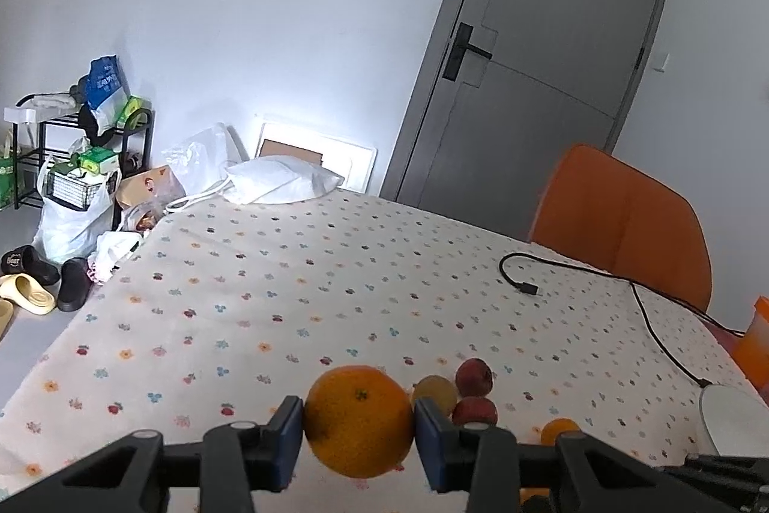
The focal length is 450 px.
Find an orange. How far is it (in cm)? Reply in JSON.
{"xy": [358, 418], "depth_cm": 13.1}
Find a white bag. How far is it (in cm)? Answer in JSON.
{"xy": [68, 233], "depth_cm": 131.4}
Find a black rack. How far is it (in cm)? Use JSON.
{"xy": [141, 119], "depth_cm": 152.1}
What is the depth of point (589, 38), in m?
1.388
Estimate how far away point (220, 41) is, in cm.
144.8
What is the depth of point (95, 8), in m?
1.311
